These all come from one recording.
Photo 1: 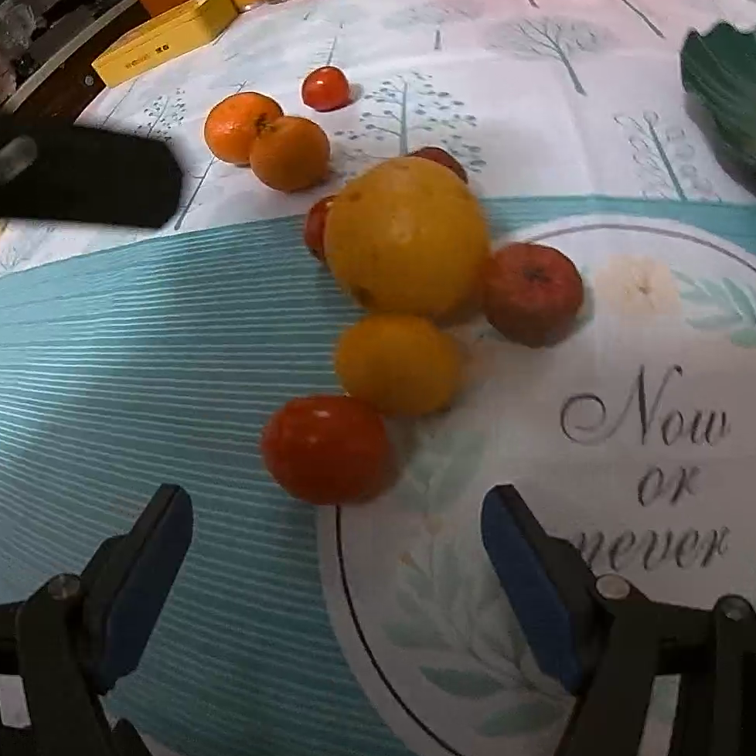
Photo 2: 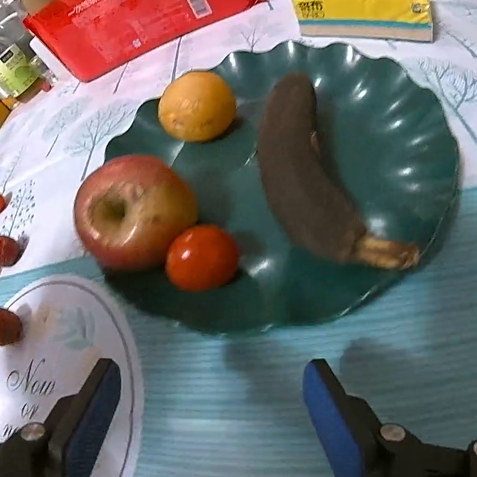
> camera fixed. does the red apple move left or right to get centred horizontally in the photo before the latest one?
left
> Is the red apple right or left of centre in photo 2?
left
